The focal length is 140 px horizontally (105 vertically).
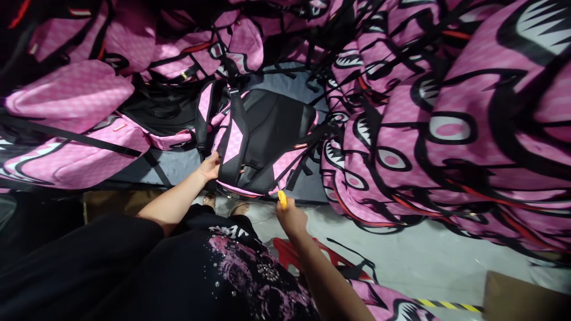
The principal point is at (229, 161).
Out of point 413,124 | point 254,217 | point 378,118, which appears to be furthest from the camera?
point 254,217

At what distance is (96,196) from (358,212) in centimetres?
100.0

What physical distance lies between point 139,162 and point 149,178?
11.4 centimetres

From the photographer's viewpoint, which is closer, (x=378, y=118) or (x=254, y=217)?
(x=378, y=118)

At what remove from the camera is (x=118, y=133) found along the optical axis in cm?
41.8

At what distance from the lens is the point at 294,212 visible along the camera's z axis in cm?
39.6

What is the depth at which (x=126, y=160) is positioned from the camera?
49.7 cm

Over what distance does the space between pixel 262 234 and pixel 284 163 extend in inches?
42.85

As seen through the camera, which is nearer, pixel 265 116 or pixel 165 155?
pixel 265 116

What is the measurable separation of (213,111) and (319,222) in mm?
1538

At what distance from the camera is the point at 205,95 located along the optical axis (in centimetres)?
53.3

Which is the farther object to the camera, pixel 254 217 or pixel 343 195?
pixel 254 217

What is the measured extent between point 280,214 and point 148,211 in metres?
0.348

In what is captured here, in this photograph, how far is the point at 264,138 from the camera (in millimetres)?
476

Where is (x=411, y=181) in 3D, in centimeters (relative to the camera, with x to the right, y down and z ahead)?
(47.7, 6.9, 36.8)

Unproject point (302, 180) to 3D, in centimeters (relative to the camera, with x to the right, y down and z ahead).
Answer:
(31.5, 10.8, 60.1)

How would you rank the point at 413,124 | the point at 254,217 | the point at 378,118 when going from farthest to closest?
the point at 254,217, the point at 378,118, the point at 413,124

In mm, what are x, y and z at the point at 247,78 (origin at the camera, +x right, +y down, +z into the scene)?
(95, -553, 702)

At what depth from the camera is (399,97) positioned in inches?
15.78

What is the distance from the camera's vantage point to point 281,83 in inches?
29.03

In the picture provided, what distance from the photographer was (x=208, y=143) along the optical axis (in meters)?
0.591

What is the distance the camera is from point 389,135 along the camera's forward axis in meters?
0.399

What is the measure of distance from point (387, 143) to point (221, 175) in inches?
19.01
